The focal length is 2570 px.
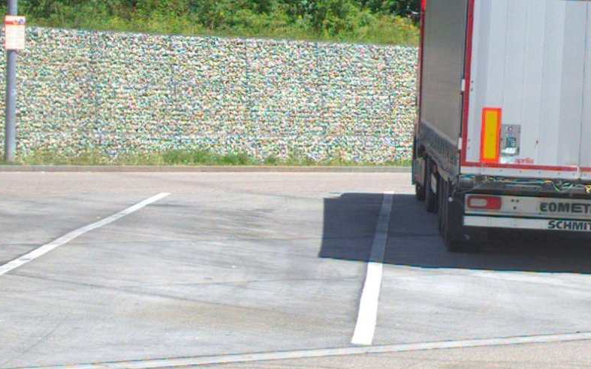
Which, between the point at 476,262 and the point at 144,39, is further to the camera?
the point at 144,39

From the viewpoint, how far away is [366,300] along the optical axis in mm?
22542

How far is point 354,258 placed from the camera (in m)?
27.4

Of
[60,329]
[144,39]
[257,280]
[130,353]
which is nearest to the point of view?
[130,353]

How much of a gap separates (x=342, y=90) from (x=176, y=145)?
4.81 meters

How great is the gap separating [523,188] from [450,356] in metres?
8.49

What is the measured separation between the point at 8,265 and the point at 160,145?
26.2 metres

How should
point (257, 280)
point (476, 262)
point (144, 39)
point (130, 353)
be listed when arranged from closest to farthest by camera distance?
1. point (130, 353)
2. point (257, 280)
3. point (476, 262)
4. point (144, 39)

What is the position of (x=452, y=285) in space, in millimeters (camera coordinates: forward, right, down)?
(24564, 1503, 961)

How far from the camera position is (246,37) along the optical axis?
174ft

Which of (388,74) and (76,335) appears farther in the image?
(388,74)

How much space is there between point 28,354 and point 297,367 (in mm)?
1900

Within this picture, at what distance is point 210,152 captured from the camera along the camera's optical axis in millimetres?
51430

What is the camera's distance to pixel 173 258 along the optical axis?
86.5ft

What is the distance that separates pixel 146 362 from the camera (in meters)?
17.5

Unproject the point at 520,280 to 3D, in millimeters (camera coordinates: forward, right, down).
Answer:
(25312, 2212, 945)

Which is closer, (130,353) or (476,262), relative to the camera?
(130,353)

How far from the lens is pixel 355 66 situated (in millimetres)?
55018

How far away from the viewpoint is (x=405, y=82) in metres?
56.0

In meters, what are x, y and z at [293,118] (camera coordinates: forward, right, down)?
(53.61, -0.03, -1.36)

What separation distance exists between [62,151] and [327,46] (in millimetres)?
7661

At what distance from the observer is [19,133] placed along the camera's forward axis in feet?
160

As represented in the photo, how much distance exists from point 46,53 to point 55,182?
8286 mm
